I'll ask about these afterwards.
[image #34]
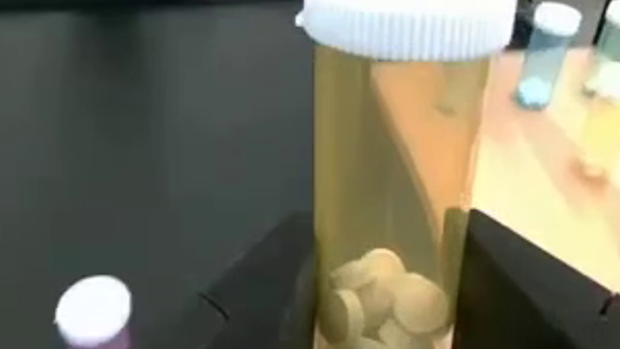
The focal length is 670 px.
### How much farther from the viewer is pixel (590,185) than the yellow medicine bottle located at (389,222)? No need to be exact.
27 cm

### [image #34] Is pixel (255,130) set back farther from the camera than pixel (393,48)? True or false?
true

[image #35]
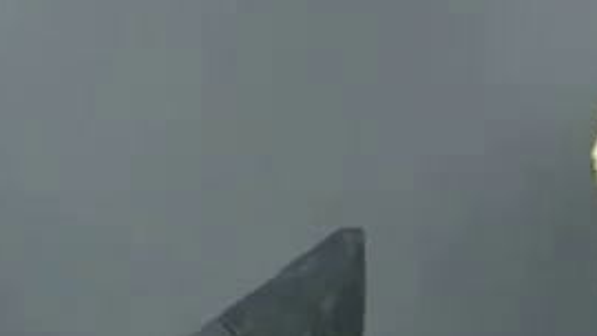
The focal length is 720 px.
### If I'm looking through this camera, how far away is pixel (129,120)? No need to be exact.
24 cm

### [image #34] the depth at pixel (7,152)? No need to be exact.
42 cm

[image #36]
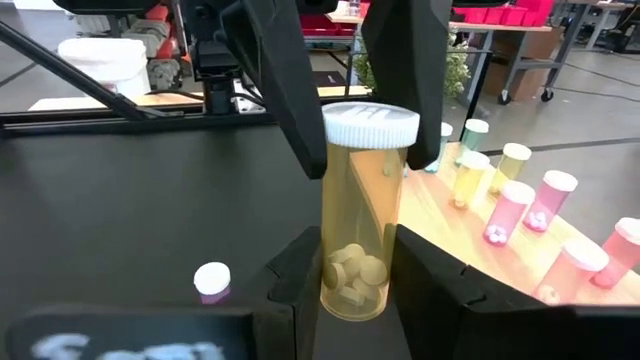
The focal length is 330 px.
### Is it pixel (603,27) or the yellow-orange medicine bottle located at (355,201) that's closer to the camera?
the yellow-orange medicine bottle located at (355,201)

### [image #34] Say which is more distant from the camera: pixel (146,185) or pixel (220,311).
pixel (146,185)

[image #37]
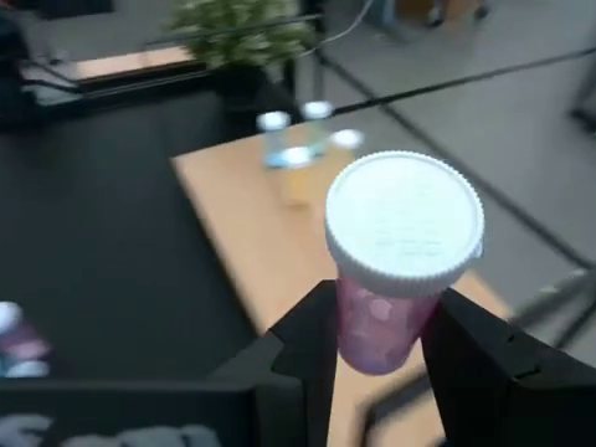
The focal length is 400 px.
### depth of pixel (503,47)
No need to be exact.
297 cm

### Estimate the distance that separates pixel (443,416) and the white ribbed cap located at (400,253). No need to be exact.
4 cm

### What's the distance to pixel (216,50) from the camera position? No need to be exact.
53 cm

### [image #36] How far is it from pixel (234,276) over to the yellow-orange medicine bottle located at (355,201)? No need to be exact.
27 cm

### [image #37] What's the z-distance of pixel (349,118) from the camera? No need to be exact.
225 cm

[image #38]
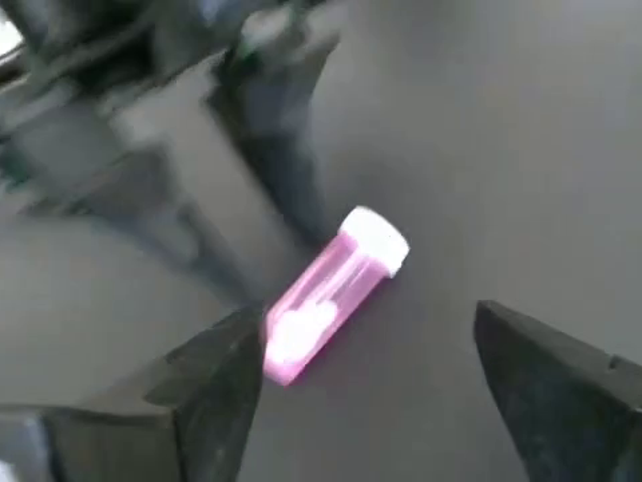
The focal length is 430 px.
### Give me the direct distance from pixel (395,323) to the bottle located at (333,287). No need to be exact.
3 cm

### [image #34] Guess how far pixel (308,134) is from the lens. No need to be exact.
46 cm

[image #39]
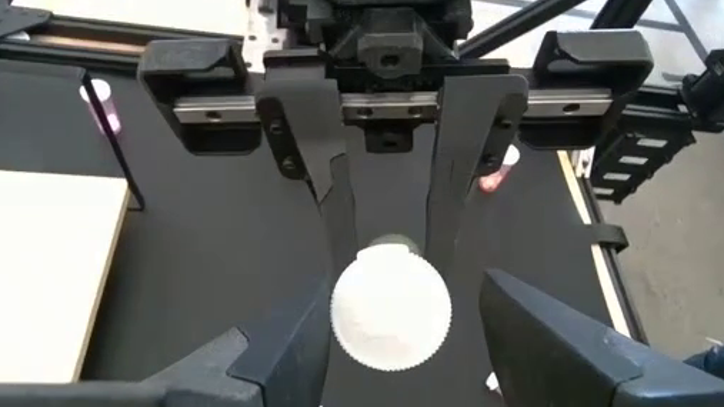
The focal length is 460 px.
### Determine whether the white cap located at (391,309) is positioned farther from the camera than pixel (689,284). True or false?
false

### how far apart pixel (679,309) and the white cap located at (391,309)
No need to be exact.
177 cm

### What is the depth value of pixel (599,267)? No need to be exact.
53 cm

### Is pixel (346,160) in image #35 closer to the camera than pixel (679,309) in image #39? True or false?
true

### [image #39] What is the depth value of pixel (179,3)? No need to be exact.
67 cm

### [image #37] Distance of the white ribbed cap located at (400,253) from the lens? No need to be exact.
6 cm

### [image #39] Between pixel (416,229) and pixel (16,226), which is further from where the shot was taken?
pixel (416,229)

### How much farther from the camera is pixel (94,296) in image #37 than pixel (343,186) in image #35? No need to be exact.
20 cm

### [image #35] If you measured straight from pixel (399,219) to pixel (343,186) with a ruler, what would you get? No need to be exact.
2 cm

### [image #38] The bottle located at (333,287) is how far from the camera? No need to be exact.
16 cm

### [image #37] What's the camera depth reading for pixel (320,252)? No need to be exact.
39 cm

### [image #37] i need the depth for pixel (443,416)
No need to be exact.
8 cm

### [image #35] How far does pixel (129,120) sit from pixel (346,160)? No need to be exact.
8 cm

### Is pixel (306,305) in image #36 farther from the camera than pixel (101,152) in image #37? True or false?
false

